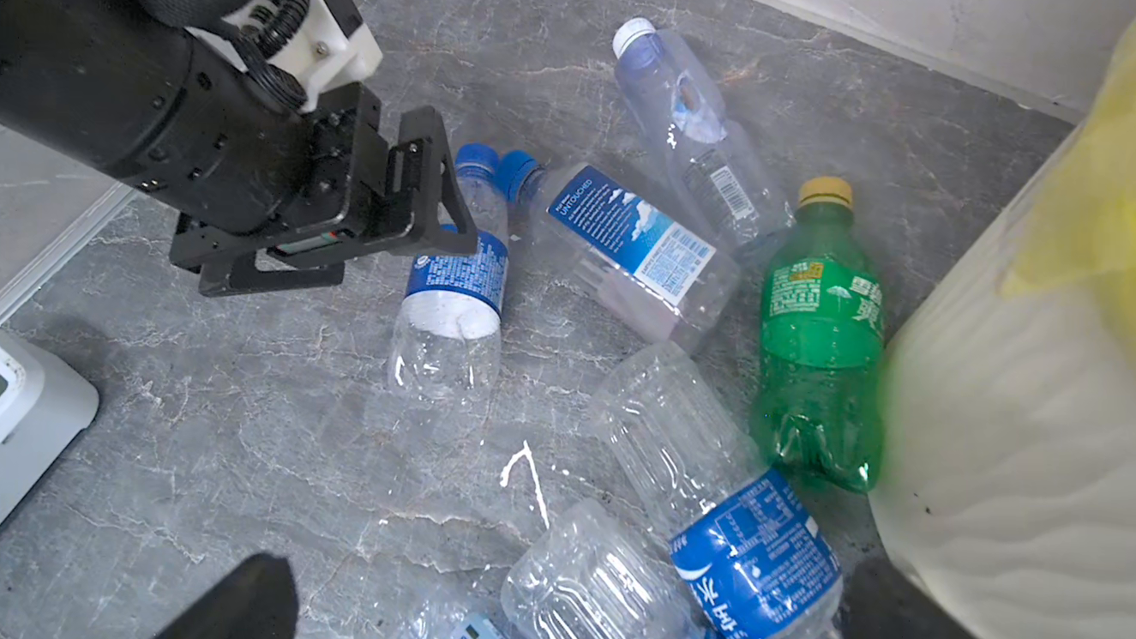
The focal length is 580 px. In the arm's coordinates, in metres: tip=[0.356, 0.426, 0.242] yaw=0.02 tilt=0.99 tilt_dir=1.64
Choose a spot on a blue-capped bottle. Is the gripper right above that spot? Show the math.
Blue-capped bottle: at (447, 333)
Spot straight below the gripper: (590, 596)
Offset right in the picture: about -0.077 m
Offset up in the picture: about 0.120 m
Picture right, in the arm's axes = (cos(yaw), sin(yaw)) = (cos(0.02), sin(0.02)) = (1.000, 0.020)
Picture up, in the arm's axes = (-sin(yaw), cos(yaw)) = (-0.020, 1.000)
Move = offset right * picture right + offset up * picture up = -0.077 * (1.000, 0.020) + 0.120 * (-0.020, 1.000) = (-0.079, 0.118) m
Goal = tip + move = (0.356, 0.426) + (-0.079, 0.118) = (0.277, 0.544) m
Length of the move = sqrt((-0.079)^2 + 0.118^2) = 0.142 m
Lined up (within 0.02 m)? 0.142 >= 0.02, so no
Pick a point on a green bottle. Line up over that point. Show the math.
Green bottle: at (819, 430)
Spot straight below the gripper: (590, 596)
Offset right in the picture: about 0.107 m
Offset up in the picture: about 0.062 m
Picture right, in the arm's axes = (cos(yaw), sin(yaw)) = (cos(0.02), sin(0.02)) = (1.000, 0.020)
Picture up, in the arm's axes = (-sin(yaw), cos(yaw)) = (-0.020, 1.000)
Move = offset right * picture right + offset up * picture up = 0.107 * (1.000, 0.020) + 0.062 * (-0.020, 1.000) = (0.106, 0.064) m
Goal = tip + move = (0.356, 0.426) + (0.106, 0.064) = (0.462, 0.490) m
Length of the move = sqrt(0.106^2 + 0.064^2) = 0.124 m
Lined up before moving (within 0.02 m)? 0.124 >= 0.02, so no
